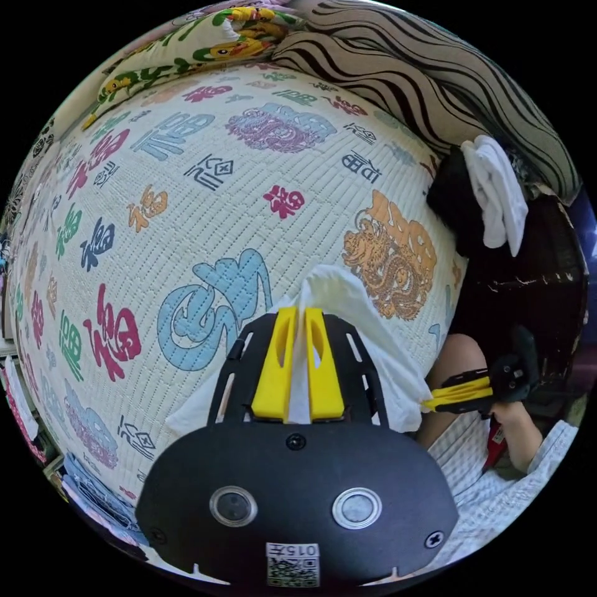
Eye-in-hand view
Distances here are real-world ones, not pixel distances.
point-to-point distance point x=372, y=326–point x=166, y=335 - 203 millimeters
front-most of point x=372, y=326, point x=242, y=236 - point x=242, y=236
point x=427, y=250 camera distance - 201 millimeters
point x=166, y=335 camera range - 130 millimeters
